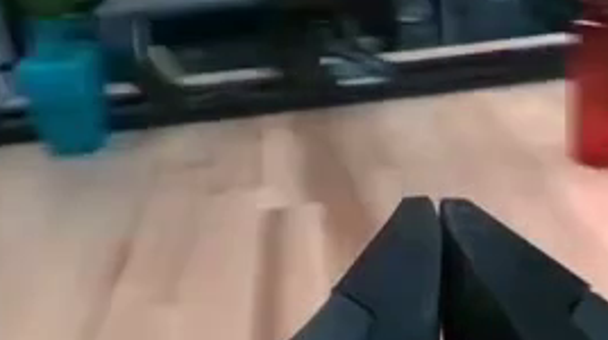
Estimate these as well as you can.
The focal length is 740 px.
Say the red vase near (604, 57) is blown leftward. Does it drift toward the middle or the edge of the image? The middle.
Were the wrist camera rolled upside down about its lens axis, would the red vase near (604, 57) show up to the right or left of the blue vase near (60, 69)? Left.
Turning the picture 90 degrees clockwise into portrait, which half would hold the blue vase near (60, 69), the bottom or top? Top.
